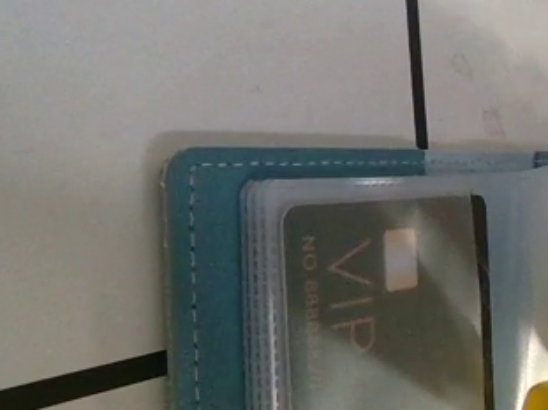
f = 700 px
- Between point 154,187 and point 533,36, which is at greater depth?
- Point 533,36
- Which object has the greater depth, the teal card holder at 201,284 or point 450,212?
- Point 450,212
- Depth of point 422,88 from the viewer?
- 14.8 centimetres
- Is point 46,278 nearer the camera than point 298,14 is? Return a boolean.
- True
- How distant is the teal card holder at 201,284 from point 450,212?
- 5.6 centimetres
